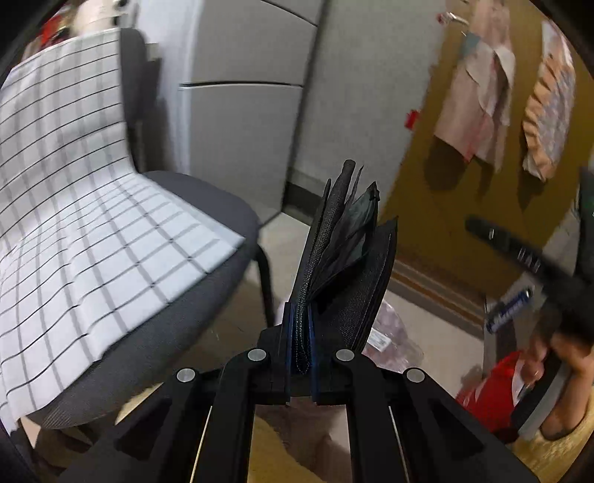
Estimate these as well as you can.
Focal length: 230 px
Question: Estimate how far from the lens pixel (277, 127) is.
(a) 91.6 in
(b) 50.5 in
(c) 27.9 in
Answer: (c)

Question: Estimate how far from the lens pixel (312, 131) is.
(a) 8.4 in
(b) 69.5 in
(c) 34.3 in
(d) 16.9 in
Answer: (c)

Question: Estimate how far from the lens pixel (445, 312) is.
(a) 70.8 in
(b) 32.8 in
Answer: (b)

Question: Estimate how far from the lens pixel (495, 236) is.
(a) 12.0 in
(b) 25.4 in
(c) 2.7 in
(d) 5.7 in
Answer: (d)

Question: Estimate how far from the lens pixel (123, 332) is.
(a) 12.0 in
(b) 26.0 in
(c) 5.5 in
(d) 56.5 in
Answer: (c)

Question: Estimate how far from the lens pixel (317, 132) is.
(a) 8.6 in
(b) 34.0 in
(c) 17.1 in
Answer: (b)

